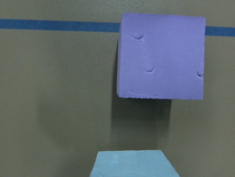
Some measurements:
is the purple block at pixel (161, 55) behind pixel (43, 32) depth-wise No.
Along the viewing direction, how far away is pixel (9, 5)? It's roughly 17.3 cm from the lens.
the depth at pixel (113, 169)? 12.2 cm, roughly.
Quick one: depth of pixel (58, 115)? The depth is 17.8 cm.
